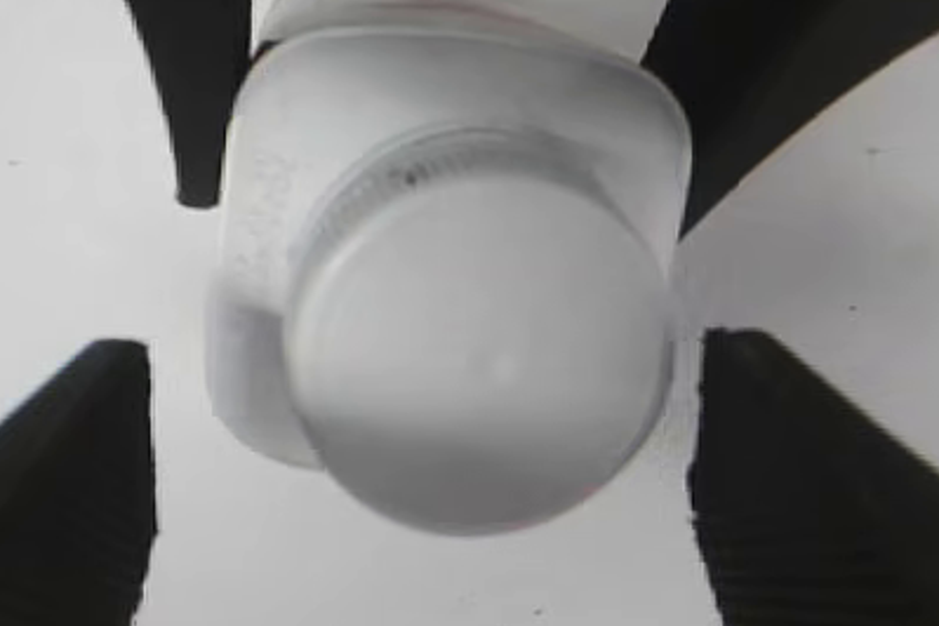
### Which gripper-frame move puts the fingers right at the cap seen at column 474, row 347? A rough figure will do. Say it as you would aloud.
right zero centimetres, up one centimetre and forward zero centimetres

